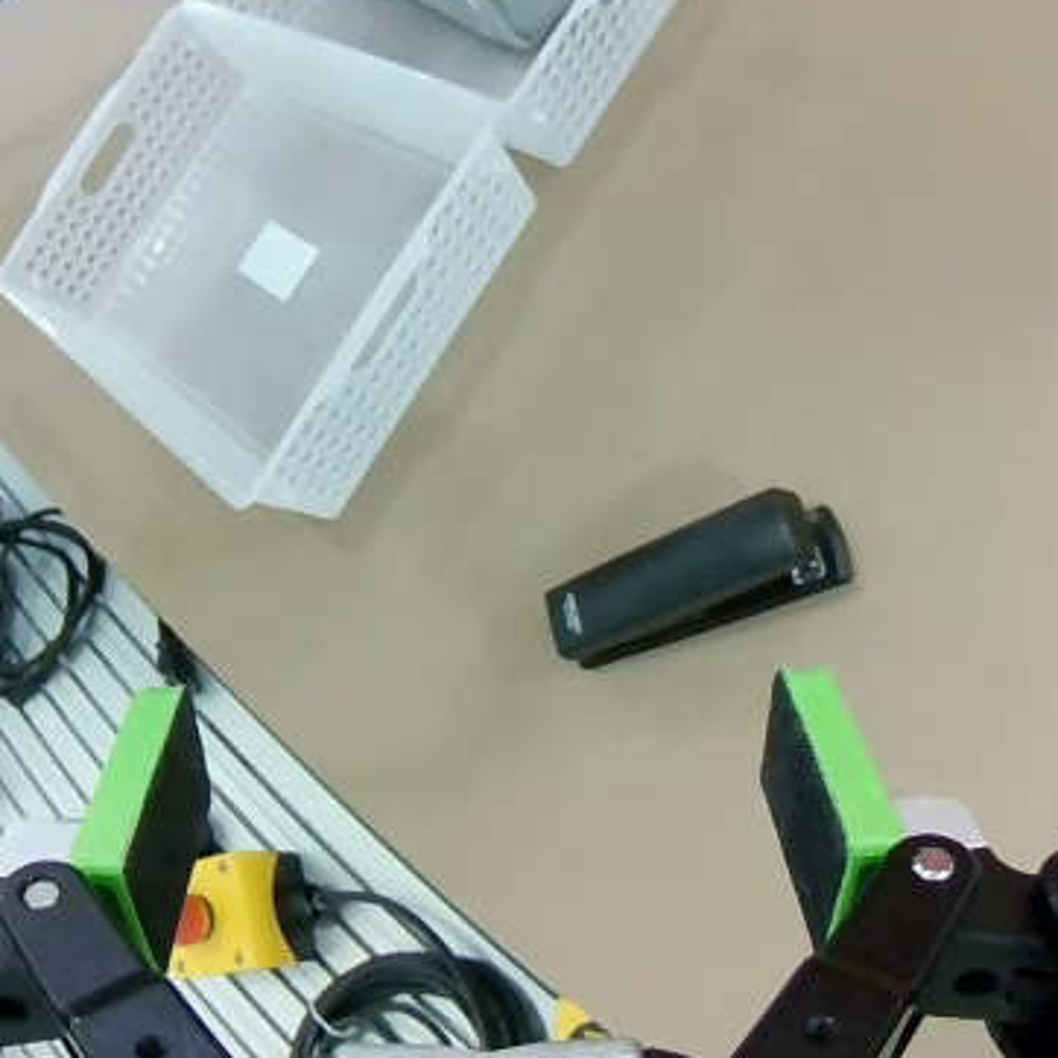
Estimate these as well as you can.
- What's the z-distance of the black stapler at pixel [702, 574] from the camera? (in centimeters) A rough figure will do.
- 38 cm
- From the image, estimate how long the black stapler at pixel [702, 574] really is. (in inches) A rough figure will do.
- 5 in
